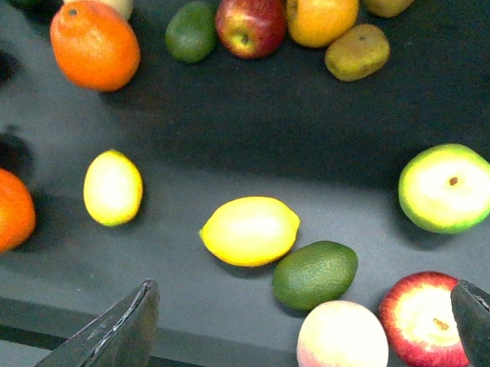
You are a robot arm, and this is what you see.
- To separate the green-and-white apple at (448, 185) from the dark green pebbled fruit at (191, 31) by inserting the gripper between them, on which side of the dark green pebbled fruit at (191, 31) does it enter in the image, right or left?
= right
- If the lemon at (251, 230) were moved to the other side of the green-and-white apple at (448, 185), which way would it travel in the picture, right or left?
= right
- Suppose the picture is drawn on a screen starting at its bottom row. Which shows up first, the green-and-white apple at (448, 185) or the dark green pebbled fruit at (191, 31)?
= the green-and-white apple
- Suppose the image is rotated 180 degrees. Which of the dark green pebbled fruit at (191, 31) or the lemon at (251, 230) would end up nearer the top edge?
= the lemon
